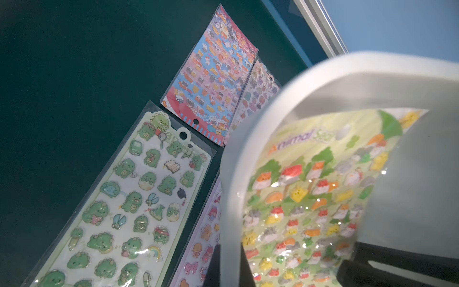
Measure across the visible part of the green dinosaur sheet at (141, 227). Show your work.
Actual size: about 9.5 cm
Opposite edges: (90, 194), (174, 249)
Size in pixels = sqrt((174 - 90)^2 + (249 - 194)^2) = 100 px
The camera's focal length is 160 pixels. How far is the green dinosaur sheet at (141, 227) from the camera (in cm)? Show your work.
Depth = focal length * actual size / size in pixels = 160 * 9.5 / 100 = 15.2 cm
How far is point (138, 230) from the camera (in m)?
0.159
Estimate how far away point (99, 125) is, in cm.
15.5
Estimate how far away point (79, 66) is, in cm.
15.3
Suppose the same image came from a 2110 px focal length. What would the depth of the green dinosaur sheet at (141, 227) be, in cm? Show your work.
Depth = focal length * actual size / size in pixels = 2110 * 9.5 / 100 = 200.4 cm
